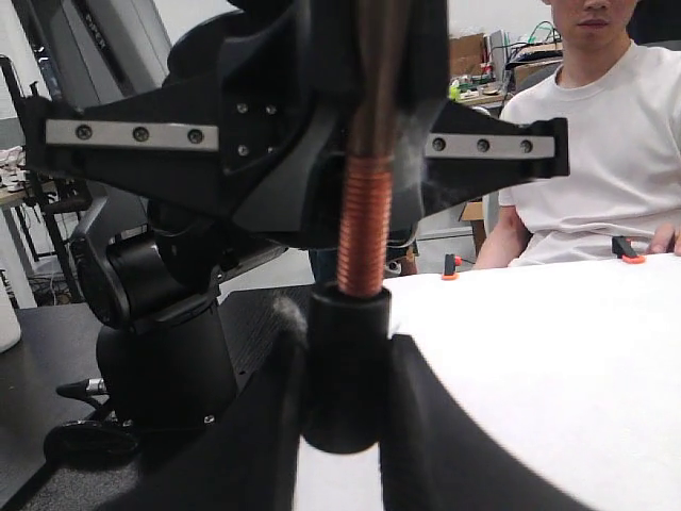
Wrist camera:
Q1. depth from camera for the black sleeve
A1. 0.104 m.

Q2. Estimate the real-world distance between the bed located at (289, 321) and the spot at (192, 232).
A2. Not in the image.

